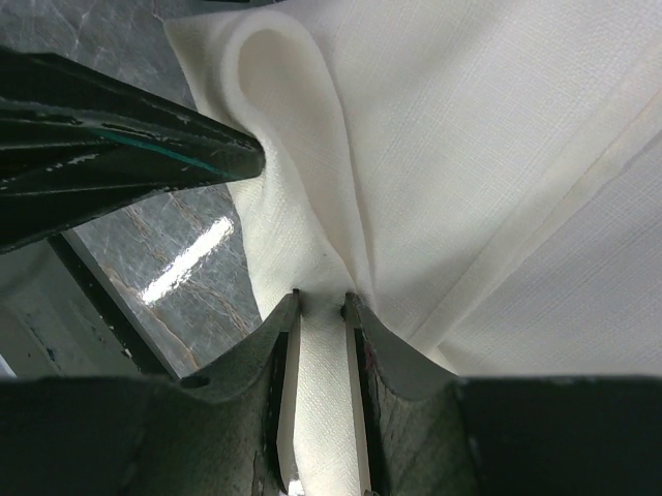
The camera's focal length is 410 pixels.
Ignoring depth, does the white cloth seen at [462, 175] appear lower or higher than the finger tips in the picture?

higher

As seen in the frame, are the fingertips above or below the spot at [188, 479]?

above

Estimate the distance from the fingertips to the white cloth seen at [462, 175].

6.6 centimeters

